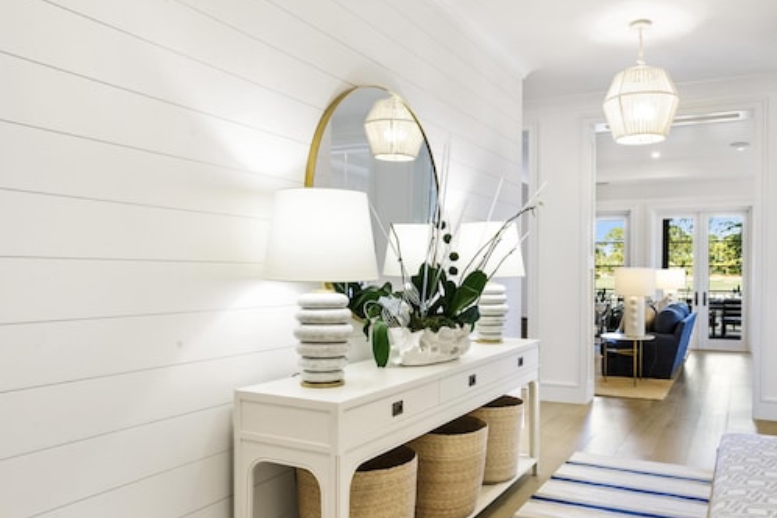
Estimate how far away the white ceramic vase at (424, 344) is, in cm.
240.6
